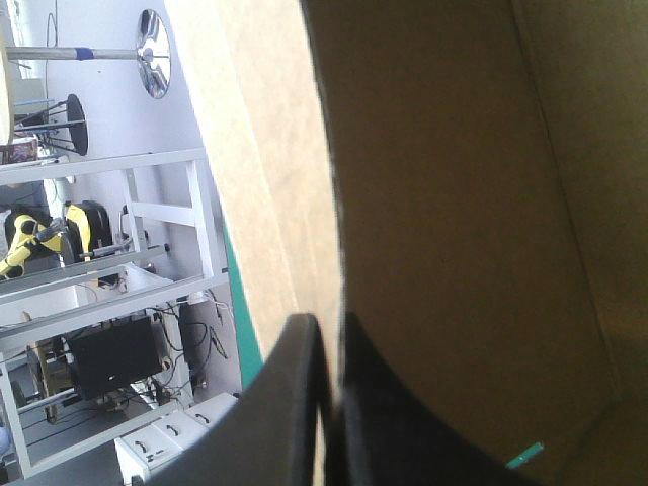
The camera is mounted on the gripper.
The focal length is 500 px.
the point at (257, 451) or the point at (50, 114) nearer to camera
The point at (257, 451).
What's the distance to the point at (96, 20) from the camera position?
3.13 m.
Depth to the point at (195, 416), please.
2.40 m.
